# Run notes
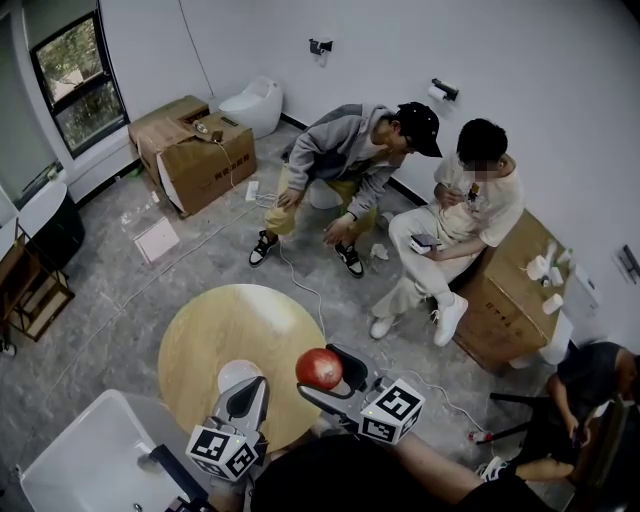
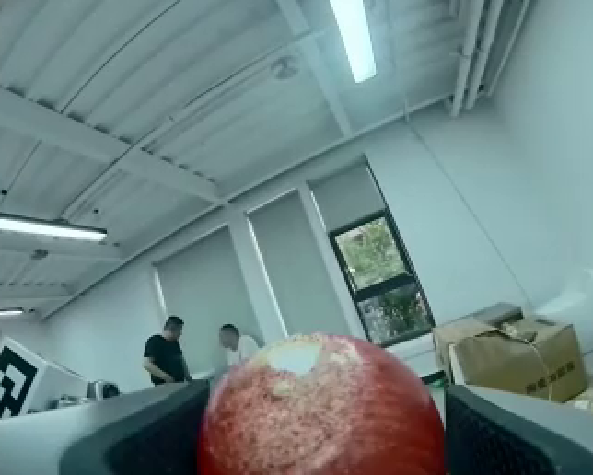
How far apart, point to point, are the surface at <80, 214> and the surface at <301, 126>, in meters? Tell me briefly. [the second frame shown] Estimated: 2.72 m.
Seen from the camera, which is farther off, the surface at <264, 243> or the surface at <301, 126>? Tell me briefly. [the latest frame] It would be the surface at <264, 243>.
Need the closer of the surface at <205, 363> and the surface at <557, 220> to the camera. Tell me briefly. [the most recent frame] Should be the surface at <557, 220>.
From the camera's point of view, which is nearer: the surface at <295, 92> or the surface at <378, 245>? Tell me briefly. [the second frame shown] The surface at <295, 92> is nearer.
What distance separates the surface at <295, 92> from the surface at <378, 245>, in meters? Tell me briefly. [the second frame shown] Best guess: 1.81 m.
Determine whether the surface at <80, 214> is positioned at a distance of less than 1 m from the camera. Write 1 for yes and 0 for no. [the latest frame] 0
